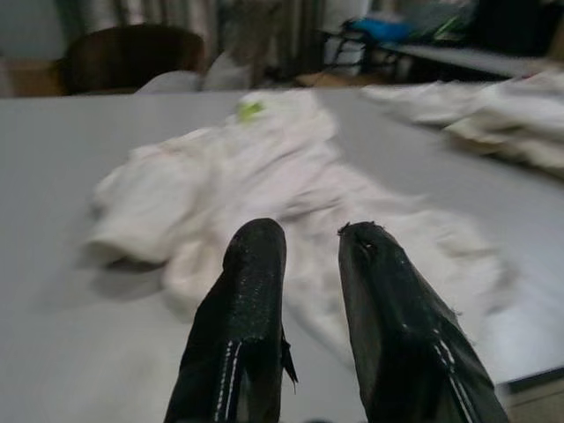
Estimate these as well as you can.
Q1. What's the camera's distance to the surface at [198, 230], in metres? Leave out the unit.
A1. 0.278

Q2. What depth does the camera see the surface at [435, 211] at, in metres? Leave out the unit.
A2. 0.351

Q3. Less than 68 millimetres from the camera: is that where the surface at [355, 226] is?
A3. No

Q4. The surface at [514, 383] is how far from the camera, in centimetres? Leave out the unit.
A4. 21.3

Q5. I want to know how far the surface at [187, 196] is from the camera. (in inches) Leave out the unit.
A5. 11.4

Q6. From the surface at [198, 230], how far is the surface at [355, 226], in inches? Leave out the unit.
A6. 7.9

